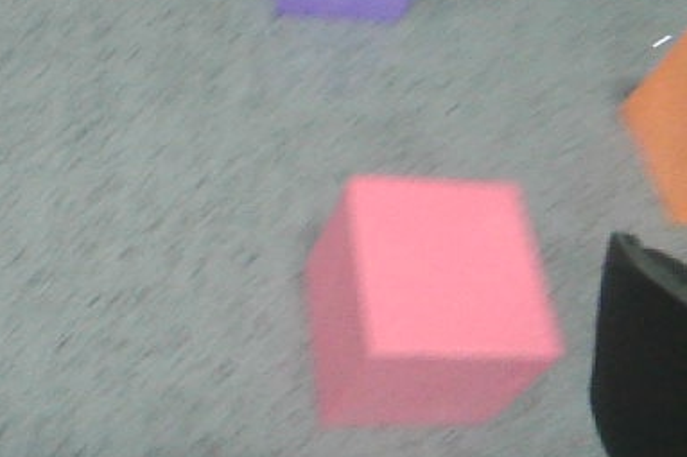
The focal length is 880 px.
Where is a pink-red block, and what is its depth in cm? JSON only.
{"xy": [433, 316], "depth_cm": 25.8}
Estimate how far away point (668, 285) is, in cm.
8.5
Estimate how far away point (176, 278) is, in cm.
31.4
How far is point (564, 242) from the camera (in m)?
0.359
